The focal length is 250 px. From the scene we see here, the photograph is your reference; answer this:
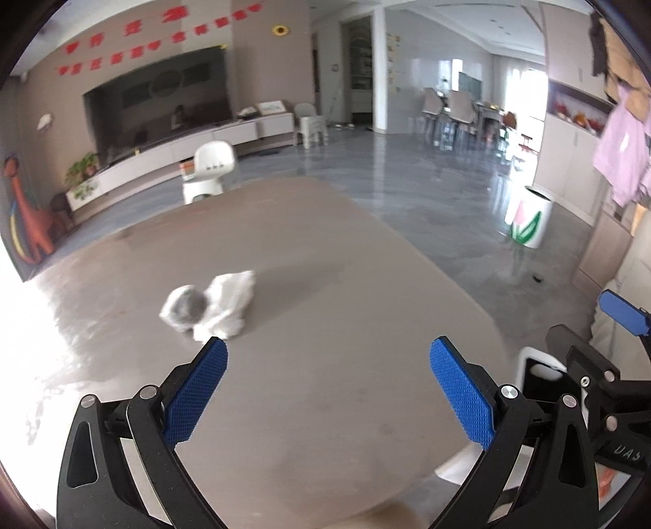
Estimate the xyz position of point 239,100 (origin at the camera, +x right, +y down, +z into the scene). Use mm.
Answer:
(-992, -1945, 2205)

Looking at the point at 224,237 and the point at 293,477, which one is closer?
the point at 293,477

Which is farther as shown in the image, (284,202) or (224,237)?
(284,202)

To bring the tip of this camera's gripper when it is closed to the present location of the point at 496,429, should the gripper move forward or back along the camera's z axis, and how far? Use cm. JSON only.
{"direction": "back", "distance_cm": 8.0}

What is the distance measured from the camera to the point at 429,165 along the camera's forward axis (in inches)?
84.84

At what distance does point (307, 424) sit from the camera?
18.9 cm

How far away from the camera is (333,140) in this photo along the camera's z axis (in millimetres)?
3046

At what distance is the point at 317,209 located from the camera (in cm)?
49.1

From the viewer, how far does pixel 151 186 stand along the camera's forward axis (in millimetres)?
2206

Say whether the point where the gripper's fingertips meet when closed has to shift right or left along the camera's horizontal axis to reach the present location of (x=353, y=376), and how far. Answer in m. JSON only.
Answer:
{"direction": "right", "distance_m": 0.025}

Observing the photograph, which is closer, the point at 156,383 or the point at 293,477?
the point at 293,477

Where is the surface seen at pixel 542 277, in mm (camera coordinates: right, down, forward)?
(1034, 20, 875)

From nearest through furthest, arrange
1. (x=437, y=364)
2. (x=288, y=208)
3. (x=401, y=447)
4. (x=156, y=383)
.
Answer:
(x=437, y=364) → (x=401, y=447) → (x=156, y=383) → (x=288, y=208)

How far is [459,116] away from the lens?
107.49 inches

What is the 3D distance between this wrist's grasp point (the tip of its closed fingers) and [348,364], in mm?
119

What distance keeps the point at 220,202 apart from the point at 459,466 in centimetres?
64.9

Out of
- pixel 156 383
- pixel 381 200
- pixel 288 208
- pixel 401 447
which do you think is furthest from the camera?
pixel 381 200

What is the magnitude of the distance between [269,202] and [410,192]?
1.33 meters

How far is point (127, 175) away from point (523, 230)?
3.37 meters

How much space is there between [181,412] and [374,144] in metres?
3.28

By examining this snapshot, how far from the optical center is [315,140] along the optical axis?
2.74 metres

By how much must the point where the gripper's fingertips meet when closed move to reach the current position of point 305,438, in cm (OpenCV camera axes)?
(-1.8, 10.4, 4.8)

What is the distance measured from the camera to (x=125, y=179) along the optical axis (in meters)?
1.87

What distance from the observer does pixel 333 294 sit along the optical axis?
30.9 cm

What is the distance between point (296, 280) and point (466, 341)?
226mm

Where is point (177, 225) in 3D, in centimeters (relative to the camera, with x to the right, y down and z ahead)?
(-33.7, -10.8, 48.6)

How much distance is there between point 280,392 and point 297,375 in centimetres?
2.4
